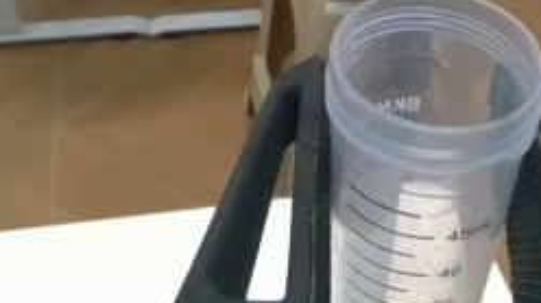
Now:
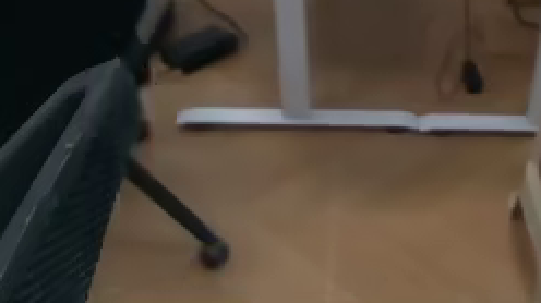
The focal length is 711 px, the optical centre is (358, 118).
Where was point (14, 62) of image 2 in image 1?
out of view
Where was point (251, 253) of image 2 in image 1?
out of view
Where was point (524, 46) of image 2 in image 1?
out of view
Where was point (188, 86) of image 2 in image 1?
out of view
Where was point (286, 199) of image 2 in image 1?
out of view
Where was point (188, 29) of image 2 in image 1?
out of view
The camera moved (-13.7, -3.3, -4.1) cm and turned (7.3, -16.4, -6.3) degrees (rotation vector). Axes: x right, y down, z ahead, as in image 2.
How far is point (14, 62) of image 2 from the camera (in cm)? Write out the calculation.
Same point in image 1: out of view, so can't triangulate
Estimated depth ~ 91.1 cm
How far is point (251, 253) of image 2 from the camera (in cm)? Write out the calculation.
Same point in image 1: out of view, so can't triangulate
Estimated depth ~ 140.9 cm
